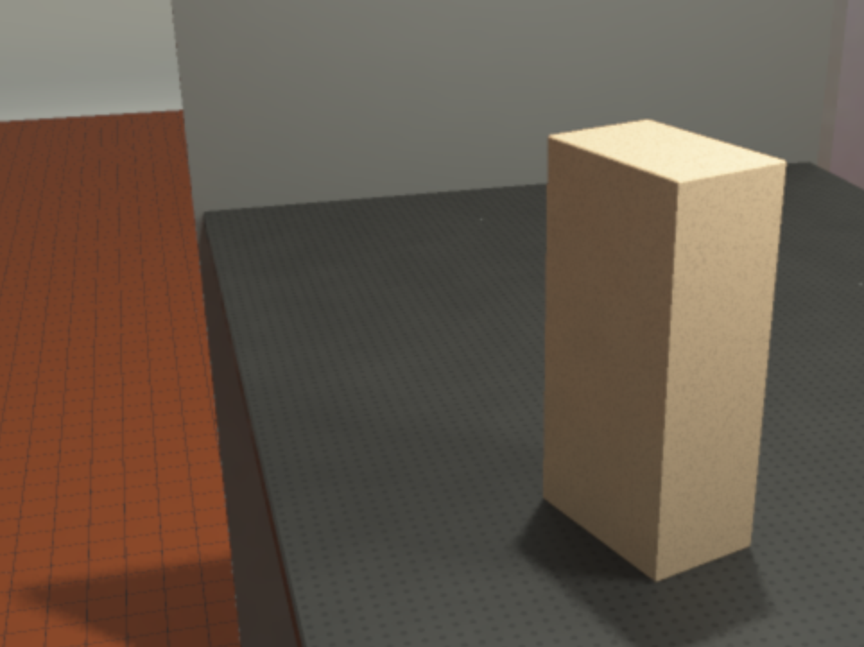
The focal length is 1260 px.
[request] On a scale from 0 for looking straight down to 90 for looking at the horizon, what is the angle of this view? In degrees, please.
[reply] roughly 68 deg
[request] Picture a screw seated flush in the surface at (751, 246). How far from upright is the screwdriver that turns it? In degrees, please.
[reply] roughly 90 deg
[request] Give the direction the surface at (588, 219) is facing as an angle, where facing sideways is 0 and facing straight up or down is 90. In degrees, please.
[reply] roughly 0 deg
